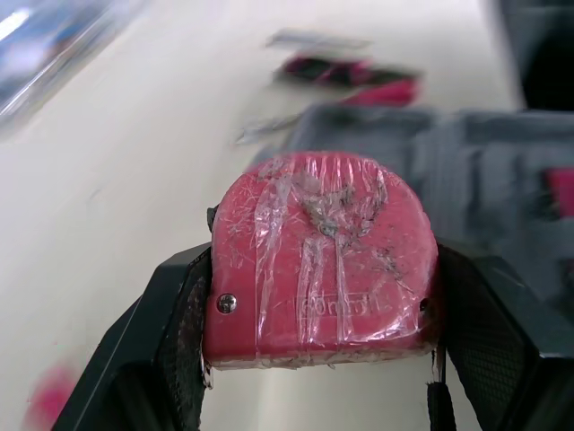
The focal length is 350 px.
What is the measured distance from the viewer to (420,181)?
0.250 meters

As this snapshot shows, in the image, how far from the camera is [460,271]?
7.7 cm

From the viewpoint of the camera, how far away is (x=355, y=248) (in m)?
0.084

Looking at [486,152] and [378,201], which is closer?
[378,201]

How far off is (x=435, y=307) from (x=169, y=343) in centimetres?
5.7

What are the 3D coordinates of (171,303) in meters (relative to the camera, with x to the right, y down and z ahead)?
(-0.022, 0.016, 0.067)

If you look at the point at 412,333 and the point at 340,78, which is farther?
the point at 340,78

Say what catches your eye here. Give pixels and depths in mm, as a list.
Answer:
- red tape measure (318, 261): 81 mm

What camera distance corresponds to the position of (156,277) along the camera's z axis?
75 mm

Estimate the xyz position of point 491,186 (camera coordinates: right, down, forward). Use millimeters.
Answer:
(139, -21, 241)

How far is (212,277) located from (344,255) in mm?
33

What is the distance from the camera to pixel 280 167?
100mm

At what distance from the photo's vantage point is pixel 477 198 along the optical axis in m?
0.235

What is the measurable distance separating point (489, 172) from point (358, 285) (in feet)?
0.713

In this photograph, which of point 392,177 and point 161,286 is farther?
point 392,177

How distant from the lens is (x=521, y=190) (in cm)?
23.6

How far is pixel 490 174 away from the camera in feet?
0.813

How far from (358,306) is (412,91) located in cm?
32.6
